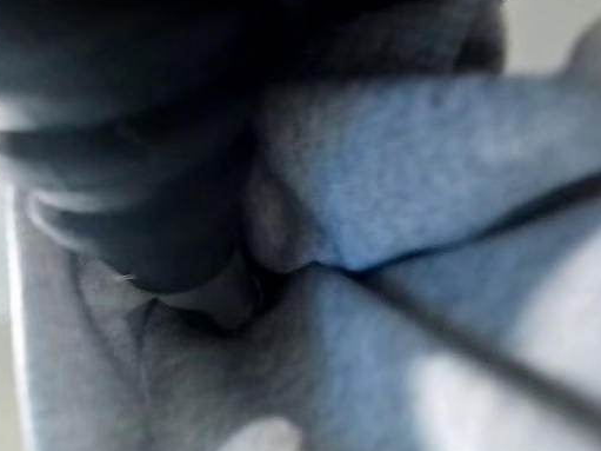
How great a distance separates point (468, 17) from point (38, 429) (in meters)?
0.114

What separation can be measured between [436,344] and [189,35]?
0.060m

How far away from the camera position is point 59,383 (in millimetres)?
74

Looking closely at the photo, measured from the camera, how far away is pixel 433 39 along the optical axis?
0.072 metres

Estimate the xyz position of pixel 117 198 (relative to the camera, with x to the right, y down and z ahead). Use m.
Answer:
(-0.034, -0.005, 0.068)

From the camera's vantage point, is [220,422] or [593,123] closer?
[593,123]

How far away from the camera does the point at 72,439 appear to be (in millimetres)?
70

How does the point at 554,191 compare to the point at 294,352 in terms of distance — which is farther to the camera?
the point at 294,352

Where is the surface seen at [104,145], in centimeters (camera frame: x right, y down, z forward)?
(-3.2, -1.3, 6.1)

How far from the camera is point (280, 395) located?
71 millimetres

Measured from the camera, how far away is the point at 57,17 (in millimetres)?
50

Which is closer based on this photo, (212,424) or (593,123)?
(593,123)

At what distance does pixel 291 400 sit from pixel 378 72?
64 mm

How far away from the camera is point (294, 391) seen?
69 millimetres

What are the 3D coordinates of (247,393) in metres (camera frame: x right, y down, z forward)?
(-0.011, 0.035, 0.074)

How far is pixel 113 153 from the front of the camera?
61 mm

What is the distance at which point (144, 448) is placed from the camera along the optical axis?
74 mm

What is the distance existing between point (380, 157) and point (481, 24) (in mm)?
34

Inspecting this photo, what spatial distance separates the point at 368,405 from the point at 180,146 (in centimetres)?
5.4

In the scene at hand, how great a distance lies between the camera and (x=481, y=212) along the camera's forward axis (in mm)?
59
